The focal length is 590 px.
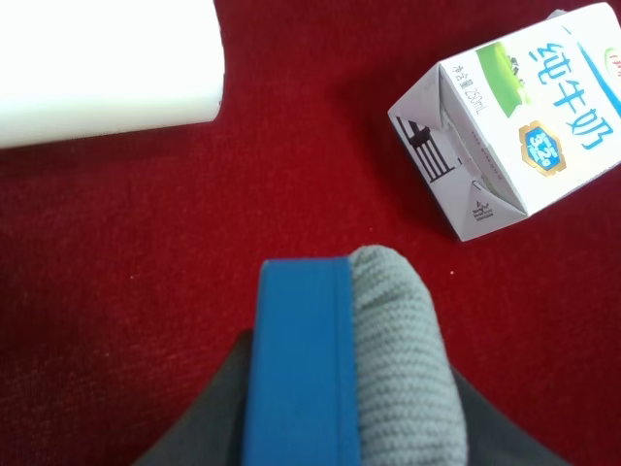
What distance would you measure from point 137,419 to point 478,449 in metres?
0.13

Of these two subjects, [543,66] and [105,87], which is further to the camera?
[543,66]

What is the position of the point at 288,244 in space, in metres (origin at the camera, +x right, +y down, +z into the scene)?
(-0.009, 0.004, 0.215)

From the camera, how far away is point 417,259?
0.765 feet

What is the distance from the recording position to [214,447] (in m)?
0.08

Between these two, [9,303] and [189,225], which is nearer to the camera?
[9,303]

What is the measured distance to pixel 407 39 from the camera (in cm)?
26.5

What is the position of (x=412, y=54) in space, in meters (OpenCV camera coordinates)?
(0.044, -0.079, 0.263)

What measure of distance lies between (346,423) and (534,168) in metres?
0.16

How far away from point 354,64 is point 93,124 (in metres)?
0.12

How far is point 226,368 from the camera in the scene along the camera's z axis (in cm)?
9.9

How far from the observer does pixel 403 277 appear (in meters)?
0.09

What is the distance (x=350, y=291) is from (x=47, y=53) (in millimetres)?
117

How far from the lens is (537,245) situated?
258 millimetres

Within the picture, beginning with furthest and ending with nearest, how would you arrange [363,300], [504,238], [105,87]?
[504,238]
[105,87]
[363,300]

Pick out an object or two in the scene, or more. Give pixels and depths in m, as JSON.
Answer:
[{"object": "cream cylinder", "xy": [107, 64], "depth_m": 0.167}, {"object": "white printed milk carton", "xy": [514, 117], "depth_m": 0.215}]

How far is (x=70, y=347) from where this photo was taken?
17.9 centimetres

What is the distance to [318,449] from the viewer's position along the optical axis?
0.240ft
